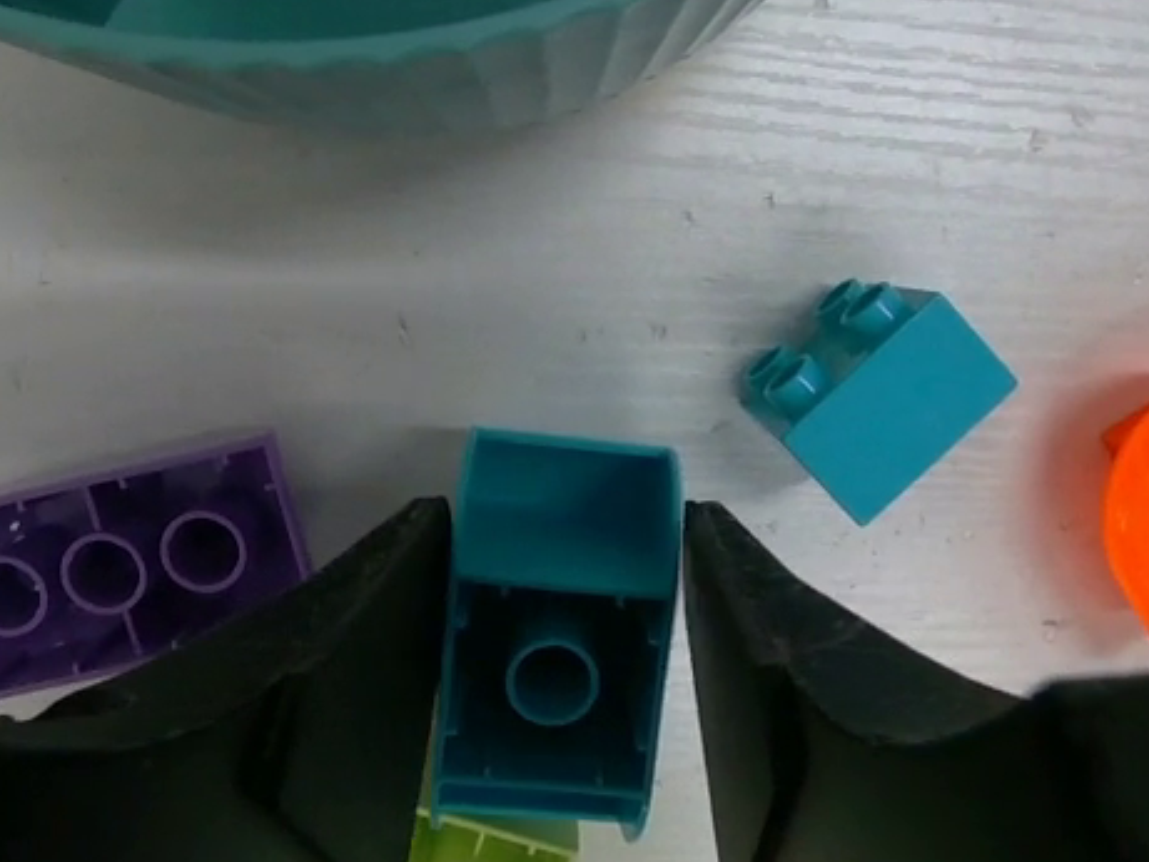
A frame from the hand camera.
Q: Which direction, right or left, is a sideways-moving arm going if it passes over the purple lego at pixel (x=68, y=581) before the teal lego at pixel (x=893, y=377)?
A: left B: right
A: B
Q: If an object at the centre and the teal lego at pixel (x=893, y=377) were listed from right to left, would the teal lego at pixel (x=893, y=377) be listed after or before the centre object?
A: after B: before
A: B
Q: Sweeping your eyes across from the left edge, would the purple lego at pixel (x=68, y=581) be seen after or before the midpoint?
A: after B: before
A: B
Q: A caption banner slides in from one edge of the photo. From which edge, top or bottom, must it come to cover the teal lego at pixel (x=893, y=377) before the purple lego at pixel (x=68, y=581)?
A: bottom B: top
A: B
Q: Using screen coordinates where y increases downward, is the dy needed to move a cursor from the purple lego at pixel (x=68, y=581) to the teal lego at pixel (x=893, y=377) positive or negative?
A: positive B: negative
A: B
